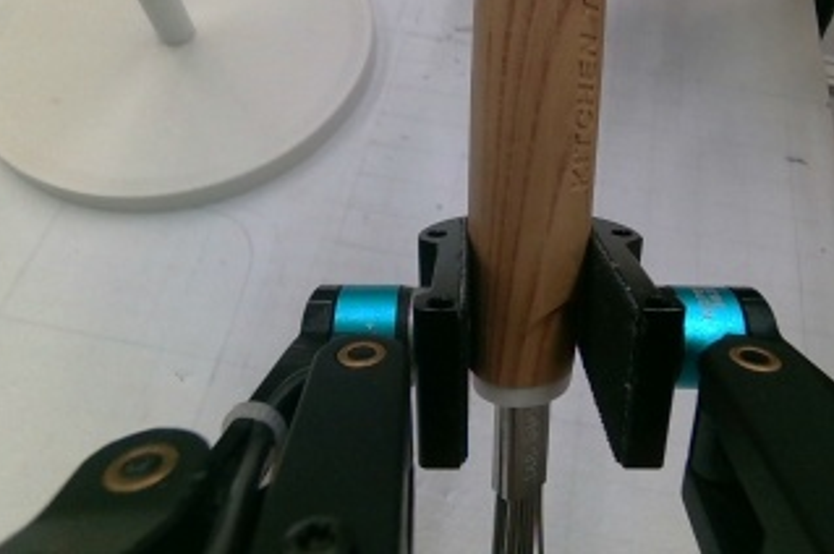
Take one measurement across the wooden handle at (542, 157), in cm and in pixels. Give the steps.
True size ≈ 1.8 cm
Edges: (473, 154), (595, 160)
Size in the image = √((595 - 473)² + (160 - 154)²) = 122 px
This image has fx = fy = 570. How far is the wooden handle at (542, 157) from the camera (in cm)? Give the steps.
Distance = focal length × true size / size in the image = 570 × 1.8 / 122 = 8.4 cm
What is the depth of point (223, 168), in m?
0.27
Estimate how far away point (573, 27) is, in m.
0.08
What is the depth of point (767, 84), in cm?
32.0
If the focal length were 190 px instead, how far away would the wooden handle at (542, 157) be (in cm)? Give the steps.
Distance = focal length × true size / size in the image = 190 × 1.8 / 122 = 2.8 cm
